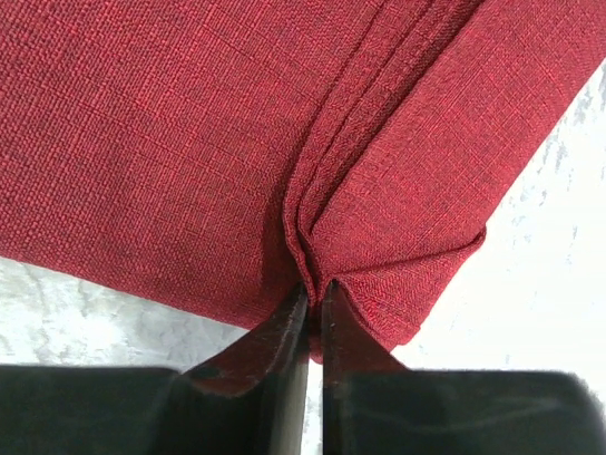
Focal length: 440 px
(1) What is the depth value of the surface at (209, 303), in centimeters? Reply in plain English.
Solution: The surface at (209, 303) has a depth from the camera of 15.5 centimeters.
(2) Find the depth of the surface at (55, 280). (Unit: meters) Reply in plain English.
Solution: Looking through the camera, the surface at (55, 280) is about 0.143 meters away.
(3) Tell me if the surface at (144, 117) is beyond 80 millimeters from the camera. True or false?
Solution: true
